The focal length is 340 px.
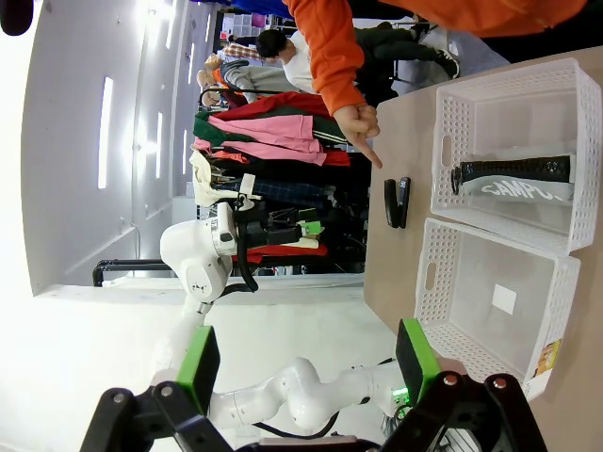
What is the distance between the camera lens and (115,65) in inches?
112.90

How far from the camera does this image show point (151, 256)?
4.42 m

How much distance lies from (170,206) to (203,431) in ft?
19.24

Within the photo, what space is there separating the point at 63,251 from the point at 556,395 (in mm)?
2796

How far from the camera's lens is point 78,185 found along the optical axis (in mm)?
2385

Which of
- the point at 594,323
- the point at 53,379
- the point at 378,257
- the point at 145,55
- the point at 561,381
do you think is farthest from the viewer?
the point at 145,55

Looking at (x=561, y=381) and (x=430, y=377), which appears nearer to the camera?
(x=430, y=377)

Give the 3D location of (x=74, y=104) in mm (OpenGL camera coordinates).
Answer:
(-1845, 1030, -2165)

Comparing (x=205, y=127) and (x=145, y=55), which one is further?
(x=145, y=55)

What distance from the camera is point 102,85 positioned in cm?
264.5

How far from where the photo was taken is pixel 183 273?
69.5 centimetres

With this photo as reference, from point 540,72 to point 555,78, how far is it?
2.1 centimetres

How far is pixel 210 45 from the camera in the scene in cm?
556.0

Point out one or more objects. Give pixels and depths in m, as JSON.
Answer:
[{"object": "stapler", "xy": [398, 203], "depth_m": 0.779}]

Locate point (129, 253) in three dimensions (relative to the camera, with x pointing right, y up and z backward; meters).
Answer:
(-2.050, -0.247, -3.627)

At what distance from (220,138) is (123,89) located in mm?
2360

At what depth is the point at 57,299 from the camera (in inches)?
64.88

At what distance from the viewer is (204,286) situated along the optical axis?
703mm
